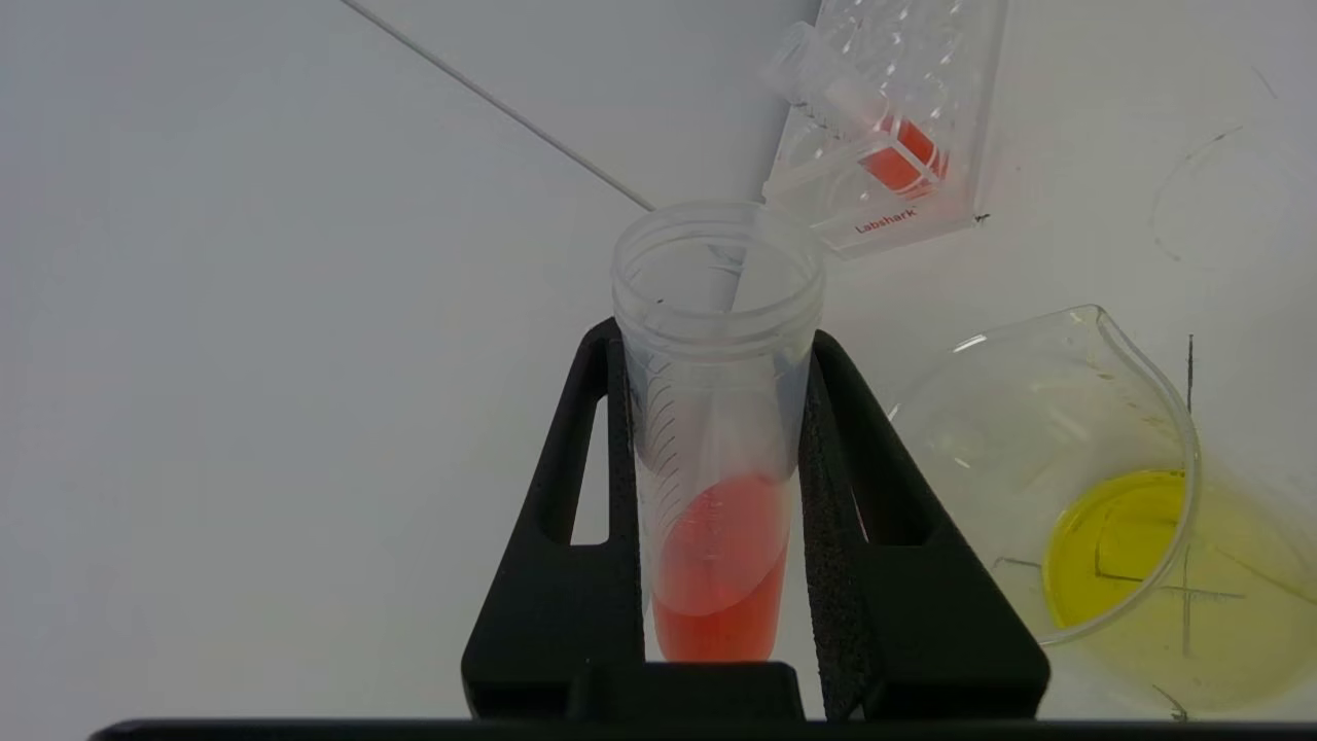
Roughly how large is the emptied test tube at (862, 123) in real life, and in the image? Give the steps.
Actual size ~ 9.9 cm
Endpoints: (781, 47), (933, 189)
Size in pixels = sqrt((933 - 781)**2 + (189 - 47)**2) = 208 px
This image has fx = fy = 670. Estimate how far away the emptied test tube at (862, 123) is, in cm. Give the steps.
Distance = focal length * actual size / size in pixels = 670 * 9.9 / 208 = 31.9 cm
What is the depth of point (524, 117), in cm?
40.0
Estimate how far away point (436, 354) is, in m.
0.36
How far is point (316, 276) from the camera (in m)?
0.33
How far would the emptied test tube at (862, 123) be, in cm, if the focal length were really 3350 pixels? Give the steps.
Distance = focal length * actual size / size in pixels = 3350 * 9.9 / 208 = 159.4 cm
